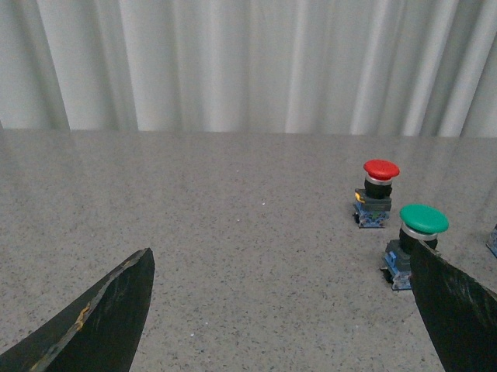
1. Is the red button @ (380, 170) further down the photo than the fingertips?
no
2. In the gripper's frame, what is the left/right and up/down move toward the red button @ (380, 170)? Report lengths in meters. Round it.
right 0.14 m, down 0.08 m
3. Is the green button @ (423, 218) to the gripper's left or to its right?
right
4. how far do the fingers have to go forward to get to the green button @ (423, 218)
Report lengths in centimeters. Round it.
about 14 cm
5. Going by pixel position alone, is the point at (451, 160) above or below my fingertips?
above
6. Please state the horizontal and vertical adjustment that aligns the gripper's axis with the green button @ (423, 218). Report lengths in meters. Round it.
right 0.14 m, down 0.08 m
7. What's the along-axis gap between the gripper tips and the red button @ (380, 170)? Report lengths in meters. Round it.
about 0.23 m
